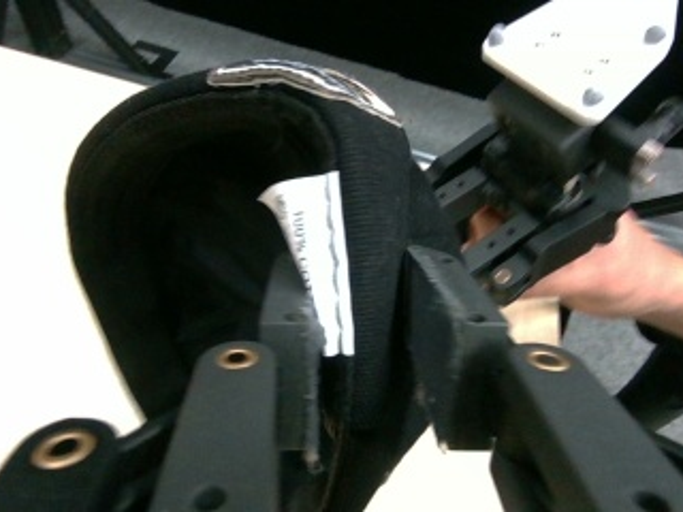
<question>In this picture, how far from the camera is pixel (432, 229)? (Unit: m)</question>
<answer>Pixel (432, 229) sits about 0.132 metres away.</answer>
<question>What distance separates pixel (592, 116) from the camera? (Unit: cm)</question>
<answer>The camera is 17.0 centimetres from pixel (592, 116).</answer>
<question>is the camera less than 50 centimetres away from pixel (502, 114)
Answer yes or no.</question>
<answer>yes</answer>
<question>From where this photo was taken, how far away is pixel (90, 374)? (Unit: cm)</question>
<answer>Looks like 27.8 centimetres.</answer>
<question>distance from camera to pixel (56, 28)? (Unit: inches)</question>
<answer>48.3 inches.</answer>
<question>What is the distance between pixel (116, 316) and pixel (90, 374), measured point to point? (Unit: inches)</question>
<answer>That's roughly 5.6 inches.</answer>
